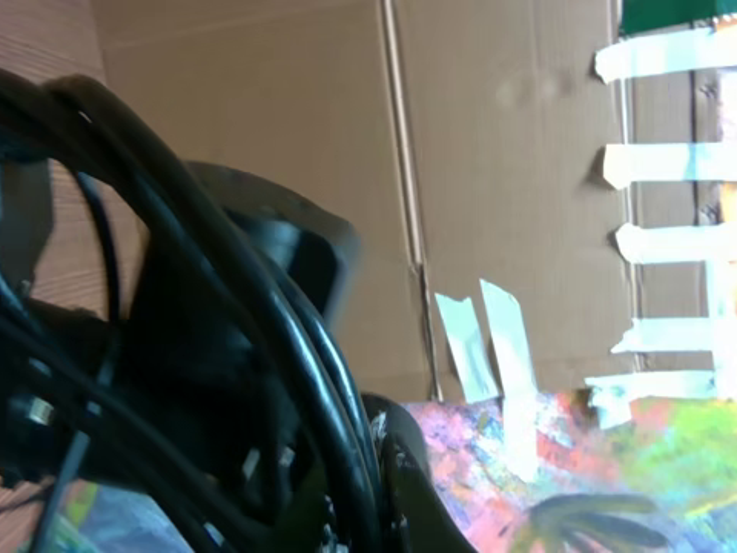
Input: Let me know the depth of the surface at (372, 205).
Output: 73.2cm
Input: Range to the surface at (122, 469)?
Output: 16.0cm
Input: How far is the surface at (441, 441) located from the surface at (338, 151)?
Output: 47.9cm
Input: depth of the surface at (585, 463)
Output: 77.3cm
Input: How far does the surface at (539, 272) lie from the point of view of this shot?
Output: 72.2cm
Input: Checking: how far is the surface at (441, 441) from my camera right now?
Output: 79.7cm
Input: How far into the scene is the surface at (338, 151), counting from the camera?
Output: 72.4cm
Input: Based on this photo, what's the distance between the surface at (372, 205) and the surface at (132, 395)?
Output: 59.2cm
